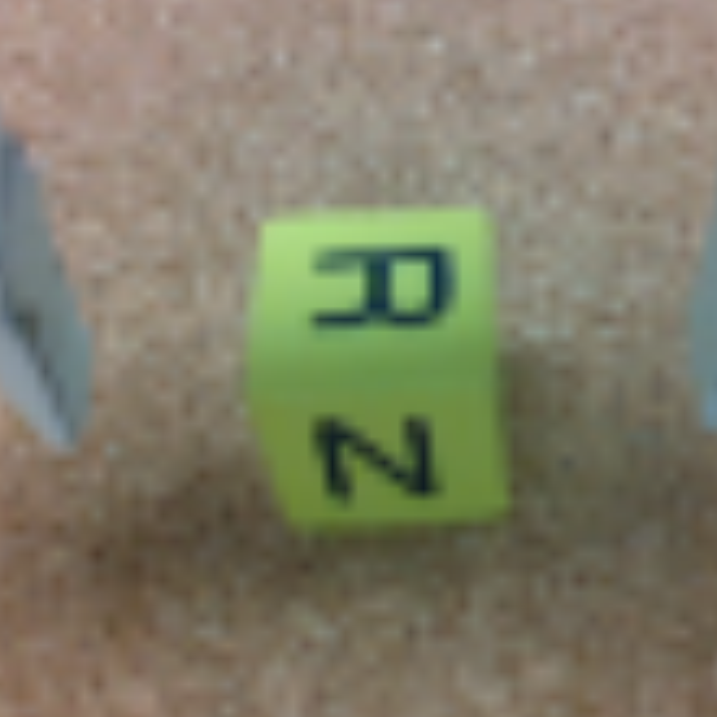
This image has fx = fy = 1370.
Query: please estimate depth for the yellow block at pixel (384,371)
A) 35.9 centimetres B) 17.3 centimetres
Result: B
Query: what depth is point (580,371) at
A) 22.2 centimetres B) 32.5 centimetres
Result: A
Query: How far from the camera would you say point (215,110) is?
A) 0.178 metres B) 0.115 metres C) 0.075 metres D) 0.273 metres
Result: D
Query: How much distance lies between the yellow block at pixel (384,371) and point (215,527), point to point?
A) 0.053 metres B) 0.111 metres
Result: A
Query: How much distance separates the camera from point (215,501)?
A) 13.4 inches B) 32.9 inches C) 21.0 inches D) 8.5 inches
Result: D
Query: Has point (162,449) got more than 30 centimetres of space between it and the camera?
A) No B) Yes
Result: A
